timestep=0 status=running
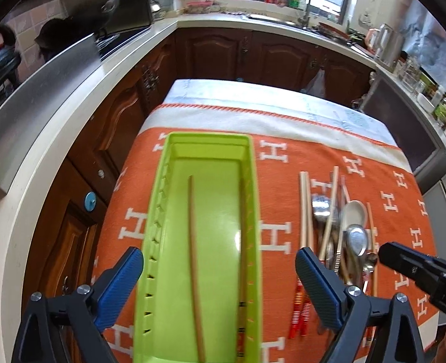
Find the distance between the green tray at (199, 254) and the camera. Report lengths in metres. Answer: 0.216m
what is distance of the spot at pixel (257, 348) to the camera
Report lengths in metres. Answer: 0.124m
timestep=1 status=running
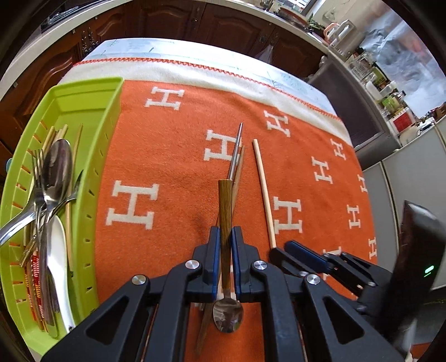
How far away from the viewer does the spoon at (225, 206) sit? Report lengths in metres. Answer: 0.124m
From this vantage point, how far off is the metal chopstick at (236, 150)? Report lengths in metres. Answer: 0.204m
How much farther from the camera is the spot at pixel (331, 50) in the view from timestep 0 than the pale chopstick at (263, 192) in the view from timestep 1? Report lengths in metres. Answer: 0.519m
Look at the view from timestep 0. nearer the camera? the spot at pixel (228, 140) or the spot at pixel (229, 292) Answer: the spot at pixel (229, 292)
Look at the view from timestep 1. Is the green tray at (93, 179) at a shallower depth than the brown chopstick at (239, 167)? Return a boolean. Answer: true
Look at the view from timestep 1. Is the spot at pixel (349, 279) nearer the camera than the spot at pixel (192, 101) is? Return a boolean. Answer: true
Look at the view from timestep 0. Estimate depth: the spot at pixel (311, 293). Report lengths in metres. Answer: 0.080m
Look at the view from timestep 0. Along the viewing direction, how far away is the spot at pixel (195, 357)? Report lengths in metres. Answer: 0.145m
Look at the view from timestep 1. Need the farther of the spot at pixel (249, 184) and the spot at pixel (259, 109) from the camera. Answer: the spot at pixel (259, 109)
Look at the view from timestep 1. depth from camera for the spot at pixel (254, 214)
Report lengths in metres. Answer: 0.183m
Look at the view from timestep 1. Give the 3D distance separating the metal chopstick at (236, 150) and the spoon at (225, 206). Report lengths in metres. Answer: 0.100m
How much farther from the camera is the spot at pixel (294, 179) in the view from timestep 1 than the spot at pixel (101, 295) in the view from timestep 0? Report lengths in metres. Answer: 0.161m
